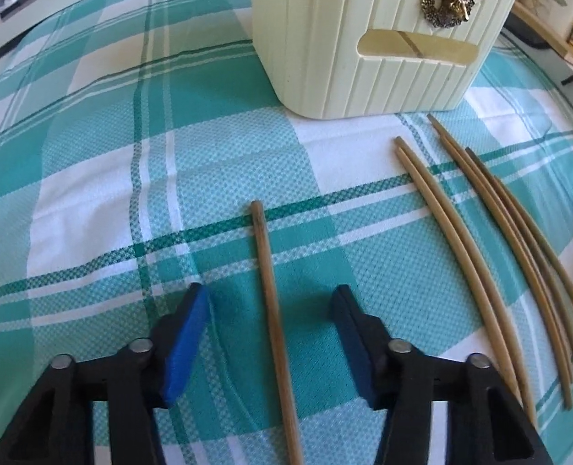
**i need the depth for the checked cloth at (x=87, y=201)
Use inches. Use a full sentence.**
The checked cloth at (x=87, y=201) sits 5.2 inches from the camera.

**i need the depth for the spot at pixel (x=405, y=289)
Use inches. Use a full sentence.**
The spot at pixel (x=405, y=289) sits 5.0 inches from the camera.

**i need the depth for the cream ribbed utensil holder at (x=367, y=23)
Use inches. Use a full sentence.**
The cream ribbed utensil holder at (x=367, y=23) sits 4.0 inches from the camera.

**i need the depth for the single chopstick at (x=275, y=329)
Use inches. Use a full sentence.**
The single chopstick at (x=275, y=329) sits 4.5 inches from the camera.

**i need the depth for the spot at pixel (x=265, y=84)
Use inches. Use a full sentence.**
The spot at pixel (x=265, y=84) sits 6.9 inches from the camera.

